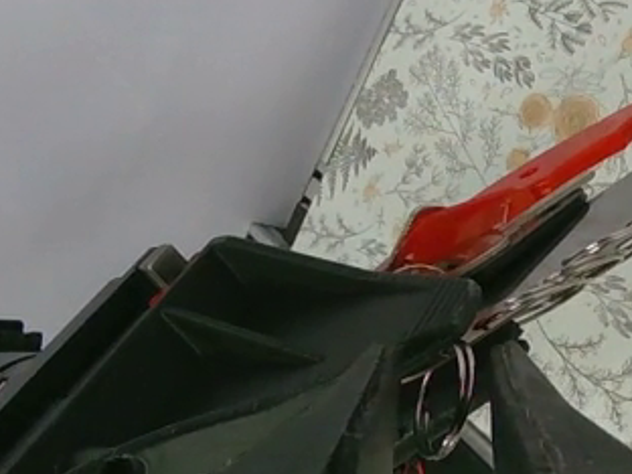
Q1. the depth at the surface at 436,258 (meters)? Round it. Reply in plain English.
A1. Approximately 0.18 m.

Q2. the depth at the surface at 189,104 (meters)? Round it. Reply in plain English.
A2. Approximately 0.76 m.

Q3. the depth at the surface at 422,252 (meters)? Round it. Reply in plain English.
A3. Approximately 0.18 m.

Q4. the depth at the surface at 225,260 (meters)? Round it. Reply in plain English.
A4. Approximately 0.20 m.

